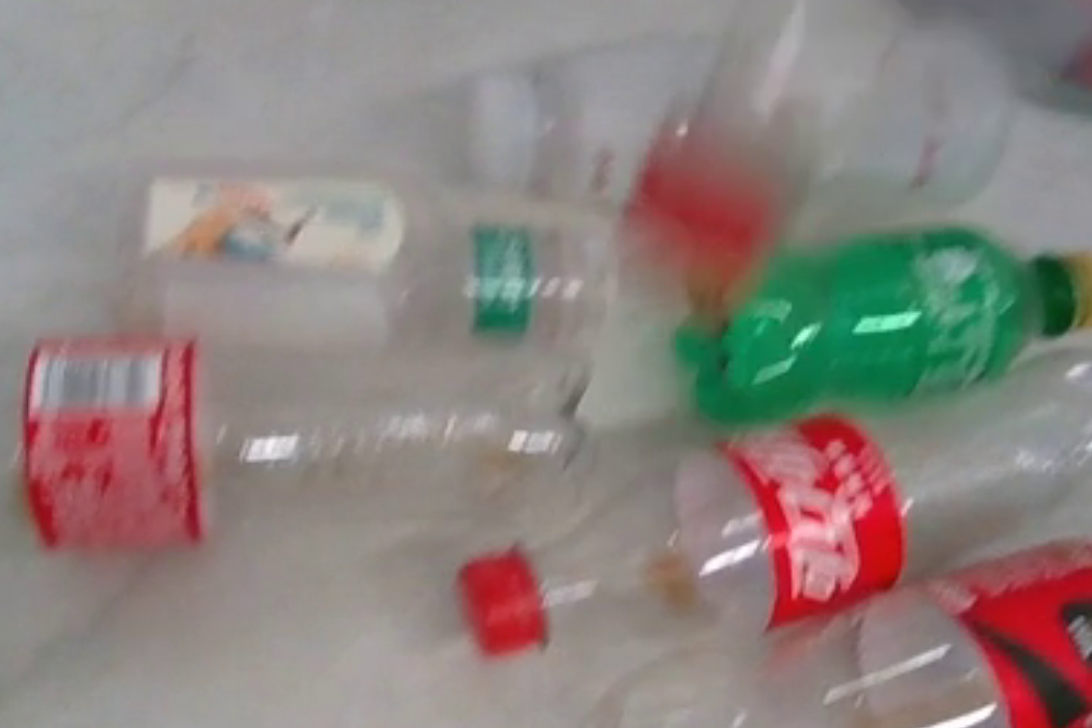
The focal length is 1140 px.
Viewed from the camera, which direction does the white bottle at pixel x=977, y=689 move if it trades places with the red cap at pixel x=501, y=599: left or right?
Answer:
Left
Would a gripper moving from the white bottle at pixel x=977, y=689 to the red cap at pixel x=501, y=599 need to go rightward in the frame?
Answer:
No
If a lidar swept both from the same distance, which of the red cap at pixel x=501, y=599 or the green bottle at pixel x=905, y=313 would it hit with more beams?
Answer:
The green bottle
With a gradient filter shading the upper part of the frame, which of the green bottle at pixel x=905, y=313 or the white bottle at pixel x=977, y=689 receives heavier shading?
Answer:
The green bottle
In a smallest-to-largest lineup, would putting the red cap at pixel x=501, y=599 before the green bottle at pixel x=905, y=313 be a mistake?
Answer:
No
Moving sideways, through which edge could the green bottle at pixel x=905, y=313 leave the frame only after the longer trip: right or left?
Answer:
Left
